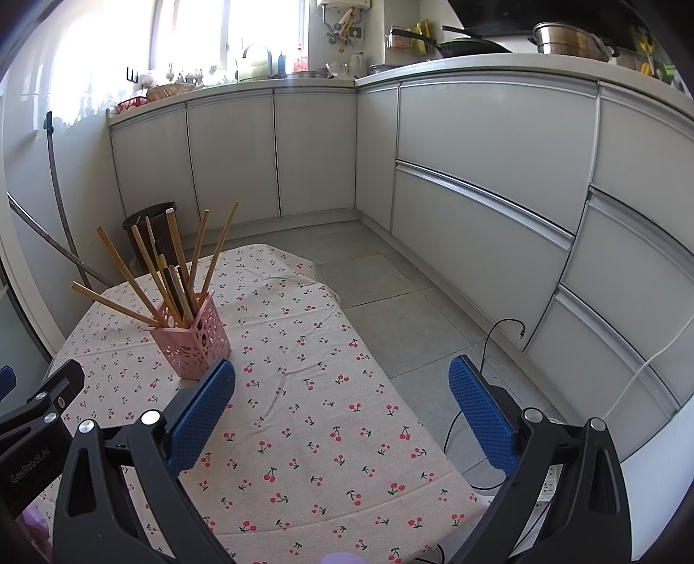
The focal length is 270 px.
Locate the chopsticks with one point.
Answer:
[173, 270]

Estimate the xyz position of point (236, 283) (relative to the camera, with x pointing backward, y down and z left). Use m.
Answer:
(-0.492, -0.007, 0.205)

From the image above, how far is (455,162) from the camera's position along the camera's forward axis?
2.146 ft

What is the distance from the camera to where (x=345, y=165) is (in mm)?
1253

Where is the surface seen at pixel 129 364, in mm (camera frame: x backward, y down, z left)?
(-316, 124, 341)

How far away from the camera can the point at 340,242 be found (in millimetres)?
1254

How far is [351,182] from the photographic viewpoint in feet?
4.330

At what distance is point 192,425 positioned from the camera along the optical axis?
2.60 inches

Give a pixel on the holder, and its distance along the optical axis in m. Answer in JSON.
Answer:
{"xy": [198, 342], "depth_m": 0.269}

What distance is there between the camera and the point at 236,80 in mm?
1207

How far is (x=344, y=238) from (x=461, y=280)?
0.665 meters

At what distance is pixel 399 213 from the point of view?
101.3 cm

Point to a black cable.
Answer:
(485, 347)

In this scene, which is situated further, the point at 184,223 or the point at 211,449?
the point at 184,223

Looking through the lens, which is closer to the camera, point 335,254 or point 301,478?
point 301,478

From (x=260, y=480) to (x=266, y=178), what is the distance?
3.985 ft

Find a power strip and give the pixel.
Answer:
(547, 482)

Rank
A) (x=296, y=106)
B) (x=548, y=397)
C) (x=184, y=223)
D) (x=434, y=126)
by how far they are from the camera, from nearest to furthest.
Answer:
1. (x=548, y=397)
2. (x=434, y=126)
3. (x=296, y=106)
4. (x=184, y=223)

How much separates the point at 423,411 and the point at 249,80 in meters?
1.769

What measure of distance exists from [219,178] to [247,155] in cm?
16.5

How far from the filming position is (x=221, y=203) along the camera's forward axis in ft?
3.741
